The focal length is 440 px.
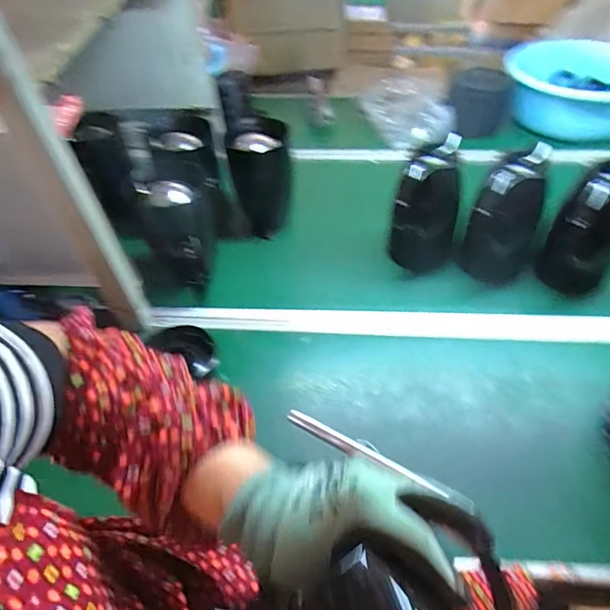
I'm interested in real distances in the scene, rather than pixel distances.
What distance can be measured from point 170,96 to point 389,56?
4.188ft

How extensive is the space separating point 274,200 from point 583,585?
79.7 centimetres

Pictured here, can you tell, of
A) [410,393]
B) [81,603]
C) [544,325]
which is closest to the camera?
[81,603]

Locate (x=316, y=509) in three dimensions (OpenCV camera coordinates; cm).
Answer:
(0.7, 11.9, 25.1)

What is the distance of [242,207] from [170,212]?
0.229 meters

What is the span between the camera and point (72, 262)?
683mm

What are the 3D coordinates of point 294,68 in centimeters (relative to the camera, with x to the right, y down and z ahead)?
(-3.6, -93.7, 177.3)

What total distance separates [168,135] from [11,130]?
13.76 inches

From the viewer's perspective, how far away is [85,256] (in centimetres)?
66.9

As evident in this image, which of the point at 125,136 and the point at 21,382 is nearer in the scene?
the point at 21,382

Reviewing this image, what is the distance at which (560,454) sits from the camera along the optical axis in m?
0.540

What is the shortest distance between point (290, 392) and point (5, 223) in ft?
1.527

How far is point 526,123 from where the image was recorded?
106.6cm

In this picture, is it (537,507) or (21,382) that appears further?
(537,507)

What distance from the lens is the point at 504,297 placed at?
0.744 metres

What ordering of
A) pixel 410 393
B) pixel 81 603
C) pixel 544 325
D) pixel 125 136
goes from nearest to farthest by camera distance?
pixel 81 603 → pixel 410 393 → pixel 544 325 → pixel 125 136

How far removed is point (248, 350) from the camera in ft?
2.299

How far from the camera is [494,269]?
2.664ft

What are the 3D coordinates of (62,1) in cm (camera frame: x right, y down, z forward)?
(-43.4, -54.5, 82.9)

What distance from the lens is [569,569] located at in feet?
1.502

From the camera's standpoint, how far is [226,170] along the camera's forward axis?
0.893m

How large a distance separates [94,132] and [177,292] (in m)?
0.330

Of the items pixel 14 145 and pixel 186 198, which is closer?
pixel 14 145
